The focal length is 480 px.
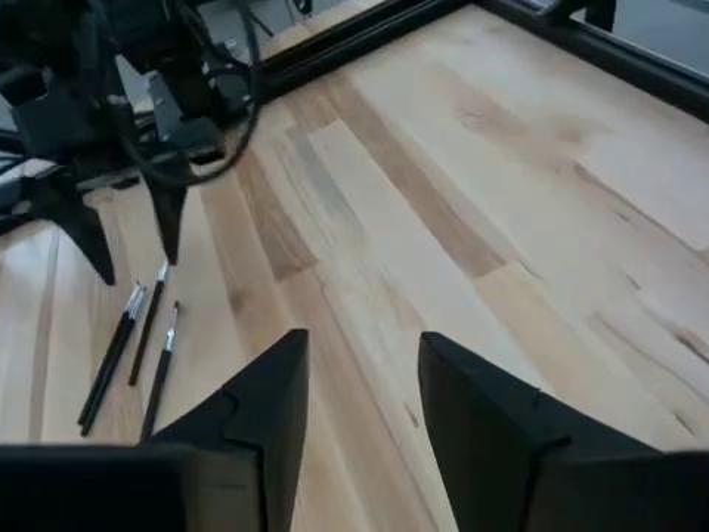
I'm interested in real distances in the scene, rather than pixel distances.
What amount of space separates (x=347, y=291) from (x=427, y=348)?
27.9 cm

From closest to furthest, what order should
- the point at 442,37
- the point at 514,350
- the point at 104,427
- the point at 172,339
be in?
the point at 514,350 < the point at 104,427 < the point at 172,339 < the point at 442,37

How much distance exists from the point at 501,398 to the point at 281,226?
387 millimetres

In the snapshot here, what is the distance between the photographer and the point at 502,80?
0.499 metres

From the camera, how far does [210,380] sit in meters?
0.357

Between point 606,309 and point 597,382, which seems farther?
point 606,309

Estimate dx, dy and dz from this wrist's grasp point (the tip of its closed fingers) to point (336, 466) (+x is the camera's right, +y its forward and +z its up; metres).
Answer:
(-0.014, 0.185, -0.104)

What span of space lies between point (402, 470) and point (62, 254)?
0.441 m

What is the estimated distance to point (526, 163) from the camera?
0.417 m

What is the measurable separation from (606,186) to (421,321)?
0.178 metres

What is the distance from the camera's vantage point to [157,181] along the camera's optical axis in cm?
35.0

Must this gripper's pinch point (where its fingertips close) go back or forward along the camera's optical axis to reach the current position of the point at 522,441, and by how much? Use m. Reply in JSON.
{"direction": "back", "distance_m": 0.047}

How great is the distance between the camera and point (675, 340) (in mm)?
294

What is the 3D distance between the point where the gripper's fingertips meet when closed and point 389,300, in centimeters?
25.4

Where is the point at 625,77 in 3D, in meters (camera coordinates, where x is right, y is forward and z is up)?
(0.243, 0.449, 0.170)

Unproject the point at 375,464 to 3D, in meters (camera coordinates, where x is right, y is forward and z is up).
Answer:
(0.012, 0.289, -0.119)

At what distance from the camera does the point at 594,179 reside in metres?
0.386

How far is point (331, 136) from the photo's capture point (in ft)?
1.692

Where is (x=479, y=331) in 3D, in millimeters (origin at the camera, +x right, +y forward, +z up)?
(83, 329, -44)

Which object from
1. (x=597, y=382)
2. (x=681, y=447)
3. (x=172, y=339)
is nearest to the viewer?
(x=681, y=447)

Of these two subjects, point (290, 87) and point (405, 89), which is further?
point (290, 87)

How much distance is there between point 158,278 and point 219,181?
137 mm

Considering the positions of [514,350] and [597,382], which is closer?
[597,382]

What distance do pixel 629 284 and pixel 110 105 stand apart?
1.212ft

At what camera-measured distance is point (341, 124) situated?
1.721ft

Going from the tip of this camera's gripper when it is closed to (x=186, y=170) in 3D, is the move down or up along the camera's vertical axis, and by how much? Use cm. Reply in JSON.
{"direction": "up", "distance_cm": 9.3}

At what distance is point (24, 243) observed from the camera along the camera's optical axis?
547 millimetres
